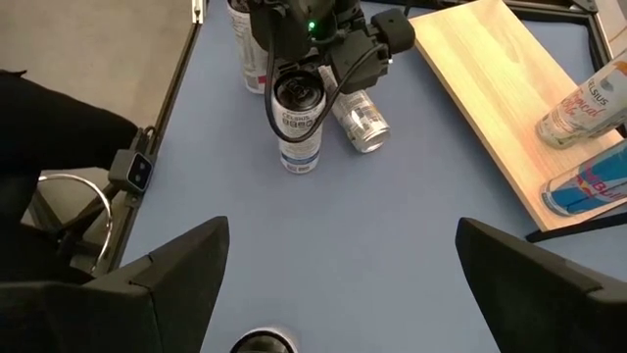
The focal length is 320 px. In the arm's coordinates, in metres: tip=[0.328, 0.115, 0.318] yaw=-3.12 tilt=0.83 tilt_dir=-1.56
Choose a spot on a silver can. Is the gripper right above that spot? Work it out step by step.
Silver can: pixel (253, 55)
Spot straight below the gripper: (322, 310)
Error right in the picture ≈ -0.097 m
Error up in the picture ≈ 0.314 m
Picture right, in the arm's axes = (cos(yaw), sin(yaw)) = (cos(-3.12), sin(-3.12)) = (-1.000, -0.022)
Picture up, in the arm's axes = (-sin(yaw), cos(yaw)) = (0.022, -1.000)
Move = error right × picture right + error up × picture up = -0.097 × (-1.000, -0.022) + 0.314 × (0.022, -1.000) = (0.104, -0.312) m
Goal = tip + move = (0.328, 0.115) + (0.104, -0.312) = (0.432, -0.197) m
Length of the move = √(0.104² + (-0.312)²) = 0.329 m
Lined up (within 0.02 m)? 0.329 ≥ 0.02, so no
